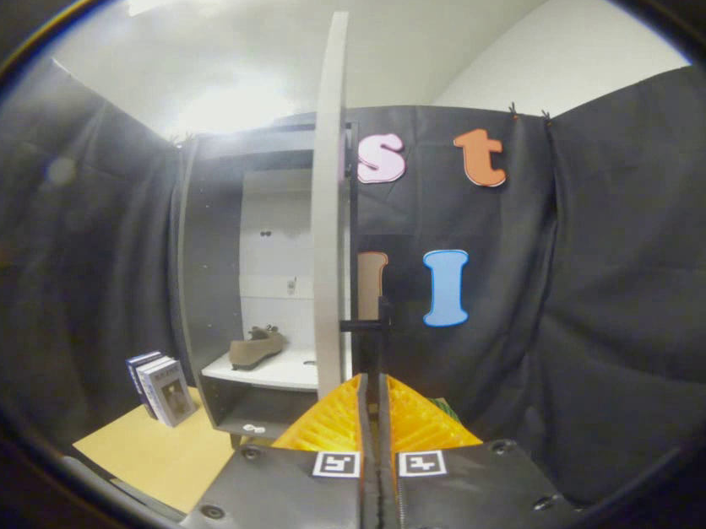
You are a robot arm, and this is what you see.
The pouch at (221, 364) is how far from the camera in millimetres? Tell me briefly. I can't see the pouch here.
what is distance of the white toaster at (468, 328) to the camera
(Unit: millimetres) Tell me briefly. The camera can't see the white toaster from here.
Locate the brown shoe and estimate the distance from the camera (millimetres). (257, 347), 601 mm
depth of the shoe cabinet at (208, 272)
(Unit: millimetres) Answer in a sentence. The camera is separated from the shoe cabinet at (208, 272) by 619 mm.
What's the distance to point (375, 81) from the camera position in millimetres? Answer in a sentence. As far as I can tell, point (375, 81) is 1623 mm from the camera.
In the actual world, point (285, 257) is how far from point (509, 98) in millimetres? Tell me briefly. The Euclidean distance from point (285, 257) to point (509, 98) measures 1359 mm.
